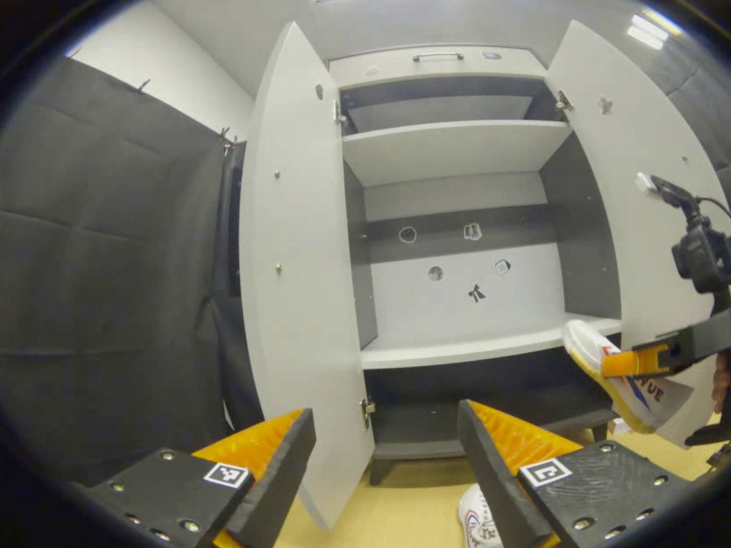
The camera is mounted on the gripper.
- For the log: distance between the spot at pixel (x=176, y=276) and the spot at pixel (x=381, y=226) in mm?
- 802 millimetres.
- Can you tell if the spot at pixel (x=184, y=145) is more than 660 millimetres away from the camera? Reply YES or NO.
- YES.
- Does the camera see the spot at pixel (x=447, y=137) from a shorter distance than the spot at pixel (x=338, y=436)? Reply YES or NO.
- NO.
